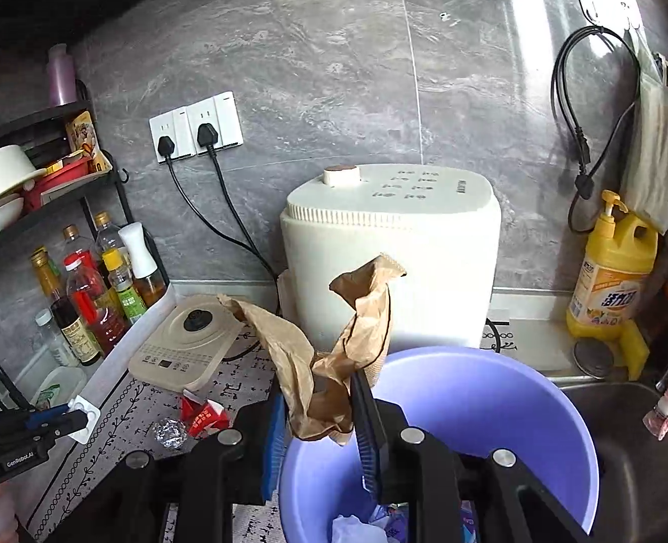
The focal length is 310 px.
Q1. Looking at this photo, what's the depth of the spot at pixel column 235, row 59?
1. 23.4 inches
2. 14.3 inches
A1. 2

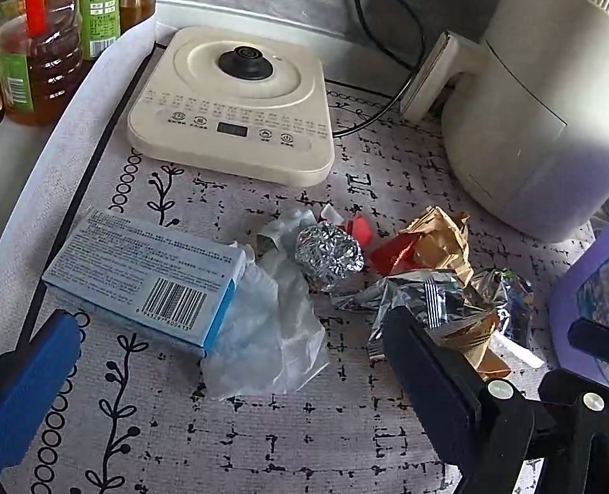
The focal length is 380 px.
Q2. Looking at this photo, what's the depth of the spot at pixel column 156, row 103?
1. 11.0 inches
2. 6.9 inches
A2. 1

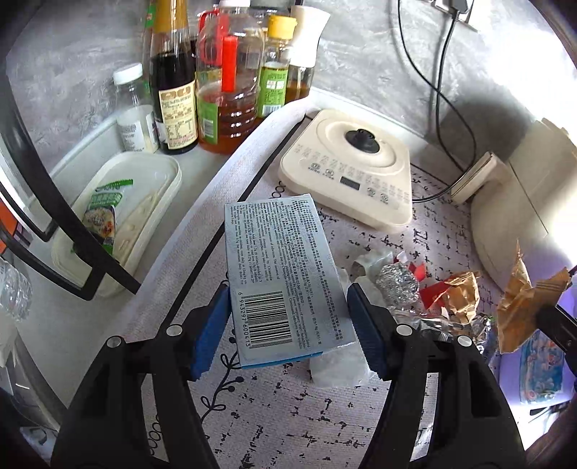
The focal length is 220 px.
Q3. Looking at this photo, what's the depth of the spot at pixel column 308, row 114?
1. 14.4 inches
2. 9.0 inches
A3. 1

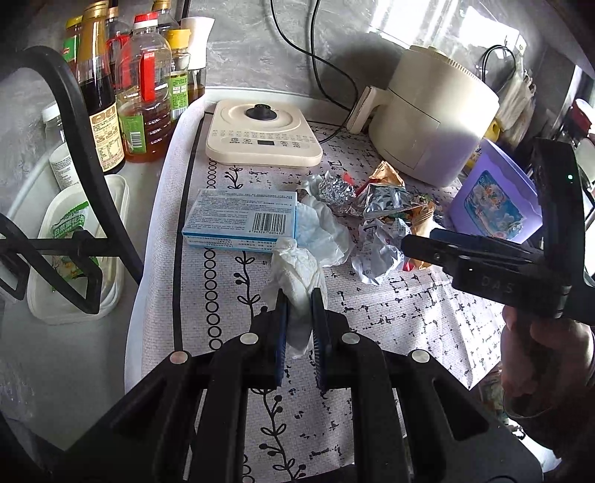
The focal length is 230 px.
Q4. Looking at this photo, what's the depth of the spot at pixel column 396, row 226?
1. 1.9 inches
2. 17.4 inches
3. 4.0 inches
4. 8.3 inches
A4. 4

